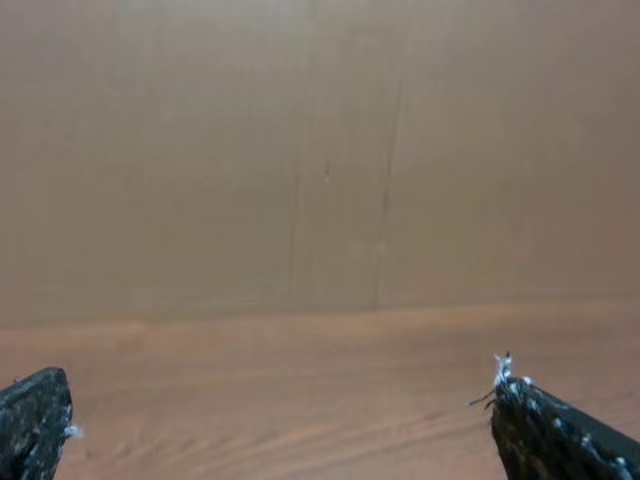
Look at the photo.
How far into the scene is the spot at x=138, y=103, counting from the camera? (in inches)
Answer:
21.7
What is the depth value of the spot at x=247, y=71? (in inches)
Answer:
22.7
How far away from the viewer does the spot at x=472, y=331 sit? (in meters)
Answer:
0.686
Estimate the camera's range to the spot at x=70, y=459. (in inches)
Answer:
15.1
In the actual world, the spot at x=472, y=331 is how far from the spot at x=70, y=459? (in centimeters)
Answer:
56.0
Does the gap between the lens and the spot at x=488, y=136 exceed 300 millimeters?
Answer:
Yes
